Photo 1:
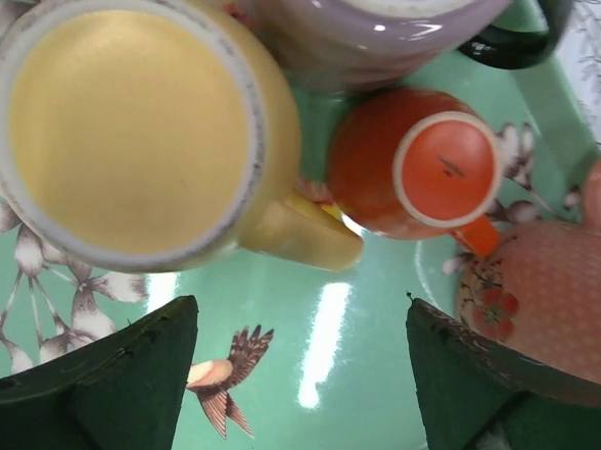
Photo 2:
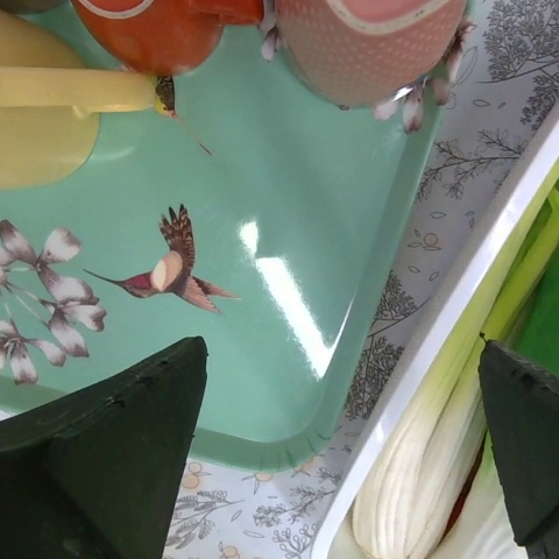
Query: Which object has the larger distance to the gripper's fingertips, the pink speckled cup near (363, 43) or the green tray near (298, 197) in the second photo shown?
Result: the green tray
